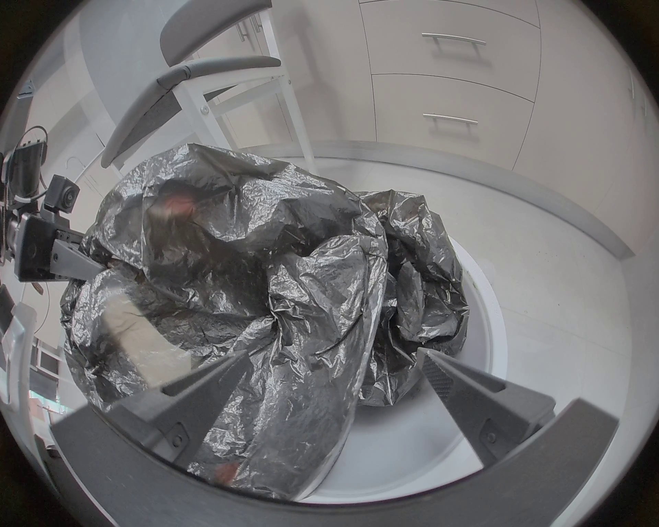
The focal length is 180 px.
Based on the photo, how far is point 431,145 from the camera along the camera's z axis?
448 millimetres

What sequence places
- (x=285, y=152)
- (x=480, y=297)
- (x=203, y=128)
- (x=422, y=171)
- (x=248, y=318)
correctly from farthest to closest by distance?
(x=285, y=152) → (x=422, y=171) → (x=203, y=128) → (x=248, y=318) → (x=480, y=297)

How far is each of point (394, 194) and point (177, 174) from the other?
151 millimetres

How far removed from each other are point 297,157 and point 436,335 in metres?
0.952

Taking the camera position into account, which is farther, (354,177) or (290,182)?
(354,177)

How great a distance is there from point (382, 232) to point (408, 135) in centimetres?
56.5

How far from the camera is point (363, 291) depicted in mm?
99

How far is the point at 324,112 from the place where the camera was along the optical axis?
51.2 centimetres

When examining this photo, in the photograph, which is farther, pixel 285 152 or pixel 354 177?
pixel 285 152

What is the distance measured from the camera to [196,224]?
0.306 ft

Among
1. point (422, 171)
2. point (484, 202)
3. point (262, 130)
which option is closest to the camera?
point (484, 202)

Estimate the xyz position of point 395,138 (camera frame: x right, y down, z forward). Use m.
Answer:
(0.215, -0.414, 0.488)

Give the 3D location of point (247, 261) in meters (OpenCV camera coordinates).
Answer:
(-0.055, -0.002, 0.114)

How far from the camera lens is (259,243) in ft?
0.338

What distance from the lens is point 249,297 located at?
123mm

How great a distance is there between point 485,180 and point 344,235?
69.9cm

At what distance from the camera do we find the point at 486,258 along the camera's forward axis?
34.9cm

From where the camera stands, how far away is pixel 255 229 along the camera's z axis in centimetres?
9.8

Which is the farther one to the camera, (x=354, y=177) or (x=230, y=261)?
(x=354, y=177)

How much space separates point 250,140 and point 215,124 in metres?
0.779

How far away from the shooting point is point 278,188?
0.101 meters

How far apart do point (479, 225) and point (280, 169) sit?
1.767 feet

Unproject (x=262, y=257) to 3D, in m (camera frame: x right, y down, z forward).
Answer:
(-0.044, -0.005, 0.113)
